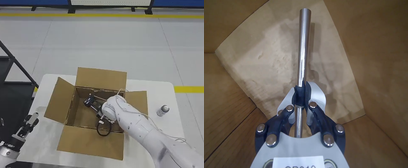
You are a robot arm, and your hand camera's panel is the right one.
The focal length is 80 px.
- What's the distance to the metal rod at (303, 47) from the camera position? Round it. Say it as you would aloud.
- ten centimetres
- Work out which of the brown paper liner at (267, 55) and the spot at (309, 86) is closer to the camera.
- the spot at (309, 86)
- Can you measure the spot at (246, 39) to the brown paper liner at (267, 55)? Round it. Say it as you would aloud.
- five centimetres
- The spot at (295, 3) is how far from the metal rod at (303, 47)? Round it. Say it as you would aloud.
- eight centimetres
- Estimate how far from the lens the spot at (246, 39) is. Round it. Say it as you would aloud.
- fourteen centimetres
